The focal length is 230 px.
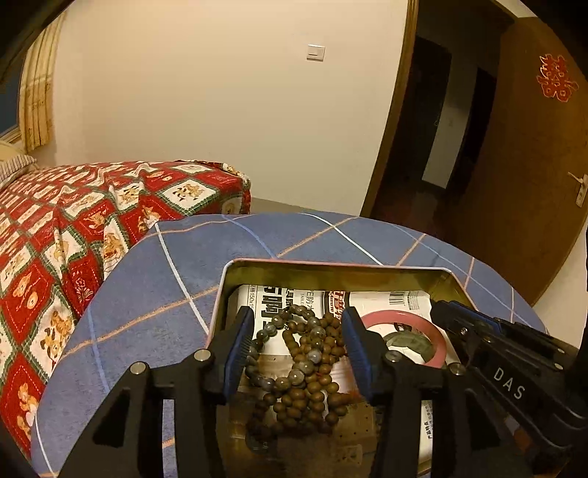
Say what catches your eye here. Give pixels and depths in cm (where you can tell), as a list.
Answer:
- open doorway (441, 147): 231.3 cm
- green bangle (408, 340)
- red patterned cover (73, 228)
- pink bangle (430, 331)
- open metal tin (330, 268): 16.7 cm
- blue cloth (176, 294): 16.4 cm

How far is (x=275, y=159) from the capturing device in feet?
4.04

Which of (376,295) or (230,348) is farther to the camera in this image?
(376,295)

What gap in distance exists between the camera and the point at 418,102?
200.7 cm

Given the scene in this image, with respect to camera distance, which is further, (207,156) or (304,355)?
(207,156)

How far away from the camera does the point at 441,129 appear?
215.9 cm

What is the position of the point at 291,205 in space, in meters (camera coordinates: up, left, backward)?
(0.301, 0.032, -1.413)

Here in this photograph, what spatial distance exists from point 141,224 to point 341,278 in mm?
246

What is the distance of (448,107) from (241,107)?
2649 millimetres

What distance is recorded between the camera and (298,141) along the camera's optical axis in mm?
1153

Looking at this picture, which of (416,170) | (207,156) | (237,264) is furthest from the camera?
(416,170)

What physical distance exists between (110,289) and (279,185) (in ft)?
4.16

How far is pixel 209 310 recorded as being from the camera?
0.16 meters

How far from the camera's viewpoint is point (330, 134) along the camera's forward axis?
1.11 m

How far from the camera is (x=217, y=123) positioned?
1115 millimetres

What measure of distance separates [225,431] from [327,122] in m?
1.28

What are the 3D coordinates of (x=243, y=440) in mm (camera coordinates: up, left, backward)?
(-107, 30, -94)

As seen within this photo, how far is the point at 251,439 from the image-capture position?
96 mm
